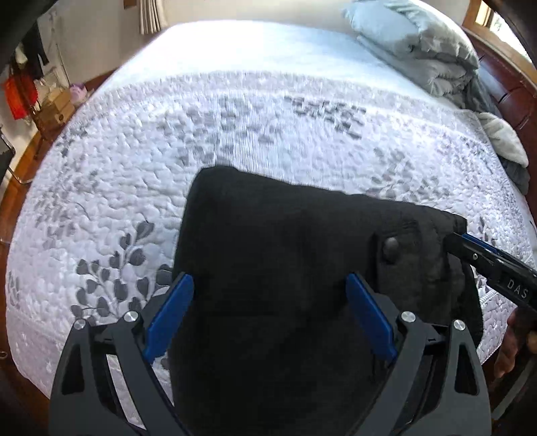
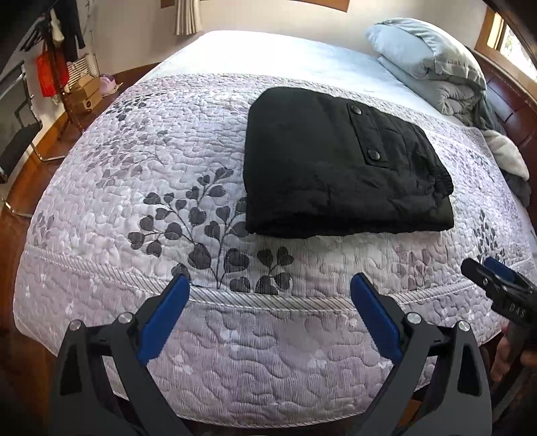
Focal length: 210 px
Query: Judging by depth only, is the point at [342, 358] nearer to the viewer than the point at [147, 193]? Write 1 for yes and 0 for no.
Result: 1
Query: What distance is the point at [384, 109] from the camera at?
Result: 0.503 meters
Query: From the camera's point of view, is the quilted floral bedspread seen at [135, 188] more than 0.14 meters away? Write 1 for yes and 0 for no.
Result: 1
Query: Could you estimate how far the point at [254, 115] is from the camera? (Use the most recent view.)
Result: 0.242 meters
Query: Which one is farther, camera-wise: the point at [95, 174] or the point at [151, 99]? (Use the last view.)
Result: the point at [151, 99]
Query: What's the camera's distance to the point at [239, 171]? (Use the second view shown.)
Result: 0.280 meters
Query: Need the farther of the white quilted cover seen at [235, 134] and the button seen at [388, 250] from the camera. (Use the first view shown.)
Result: the white quilted cover
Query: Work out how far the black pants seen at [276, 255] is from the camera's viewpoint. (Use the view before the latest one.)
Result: 0.123 meters
